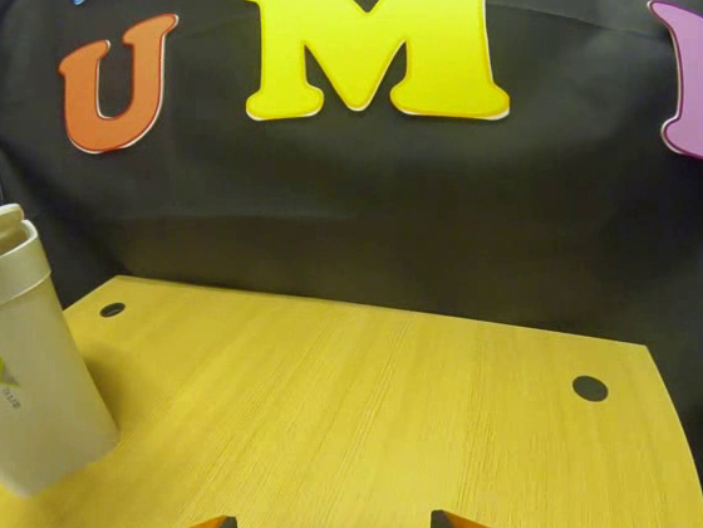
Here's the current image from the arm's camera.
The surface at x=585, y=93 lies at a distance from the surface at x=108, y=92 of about 74.5 cm.
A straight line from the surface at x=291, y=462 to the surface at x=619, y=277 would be 52.7 cm long.
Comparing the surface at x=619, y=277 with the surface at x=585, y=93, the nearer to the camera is the surface at x=585, y=93.
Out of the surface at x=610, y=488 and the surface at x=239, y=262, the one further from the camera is the surface at x=239, y=262.
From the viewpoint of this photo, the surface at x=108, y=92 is 57.1 cm away.
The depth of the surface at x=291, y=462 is 34.7 cm.
